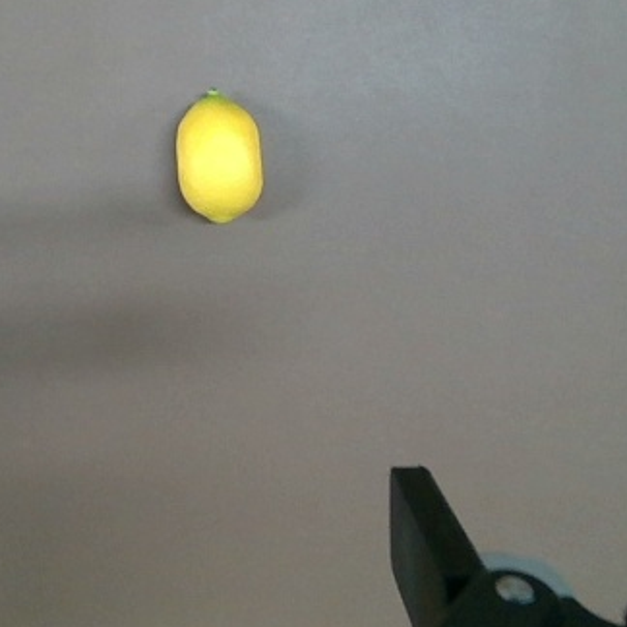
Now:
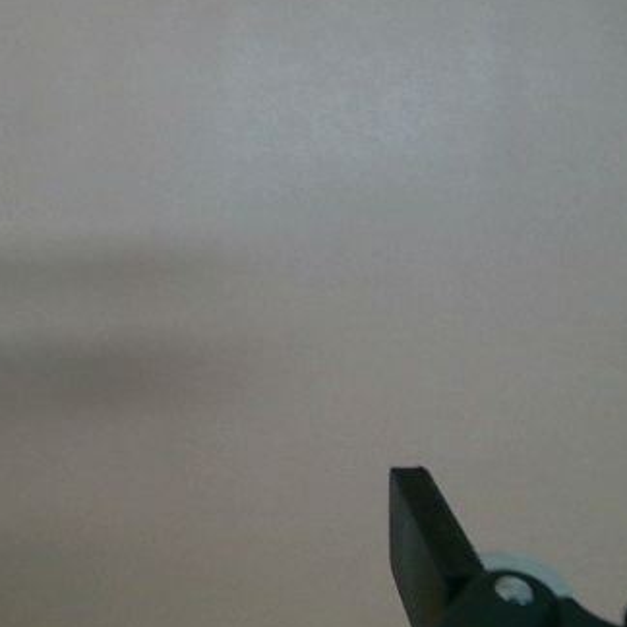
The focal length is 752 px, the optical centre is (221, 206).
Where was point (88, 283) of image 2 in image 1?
[152, 225]
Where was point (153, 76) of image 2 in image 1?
[208, 14]
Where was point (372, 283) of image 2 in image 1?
[435, 214]
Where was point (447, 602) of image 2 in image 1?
on the gripper
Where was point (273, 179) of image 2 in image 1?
[333, 113]
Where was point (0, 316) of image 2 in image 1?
[68, 260]
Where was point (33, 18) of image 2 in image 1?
out of view
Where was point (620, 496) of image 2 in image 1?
out of view
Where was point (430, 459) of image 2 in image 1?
[497, 386]
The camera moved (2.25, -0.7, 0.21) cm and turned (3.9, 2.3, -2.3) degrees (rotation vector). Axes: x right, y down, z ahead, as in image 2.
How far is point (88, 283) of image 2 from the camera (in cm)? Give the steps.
In image 1: (152, 225)
Lens distortion: small
With the camera's turn undone = (152, 225) rotated by (-3.9, -2.3, 2.3) degrees = (119, 273)
Disparity in x = 119 − 88 = 31 px
Pixels from centre = 119 − 221 = -102 px
Depth = (focal length × move right − pixels from centre × move ahead) / disparity = (752 × 2.25 − (-102) × 0.21) / 31 = (1692 − (-21.42)) / 31 = 1713.42 / 31 = 55.3 cm
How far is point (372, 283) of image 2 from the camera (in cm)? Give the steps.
In image 1: (435, 214)
Lens distortion: small
With the camera's turn undone = (435, 214) rotated by (-3.9, -2.3, 2.3) degrees = (402, 273)
Disparity in x = 402 − 372 = 30 px
Pixels from centre = 402 − 221 = 181 px
Depth = (focal length × move right − pixels from centre × move ahead) / disparity = (752 × 2.25 − 181 × 0.21) / 30 = (1692 − 38.01) / 30 = 1653.99 / 30 = 55.1 cm
